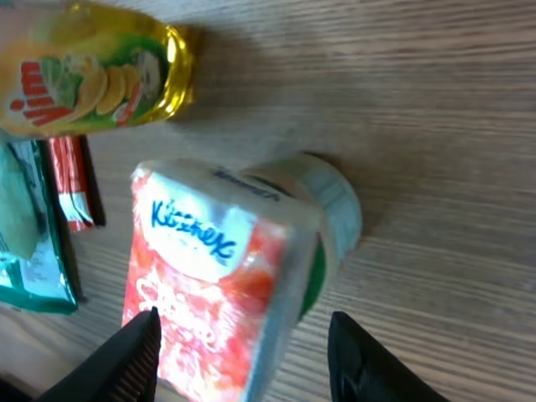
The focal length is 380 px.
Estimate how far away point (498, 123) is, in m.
0.156
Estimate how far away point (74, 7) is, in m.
0.167
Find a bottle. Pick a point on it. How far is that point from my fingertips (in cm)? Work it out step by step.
Where the fingertips would meet: pixel (242, 329), depth: about 9.5 cm
Bottle: pixel (0, 67), depth: about 13.8 cm
Ahead = object depth - fingertip depth = 13.8 - 9.5 = 4.3 cm
Right of the fingertips: about -8.8 cm
Down from the fingertips: about -7.9 cm
Straight-line distance = sqrt(ahead^2 + right^2 + down^2) = sqrt(4.3^2 + (-8.8)^2 + (-7.9)^2) = 12.6 cm
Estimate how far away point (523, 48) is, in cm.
14.6
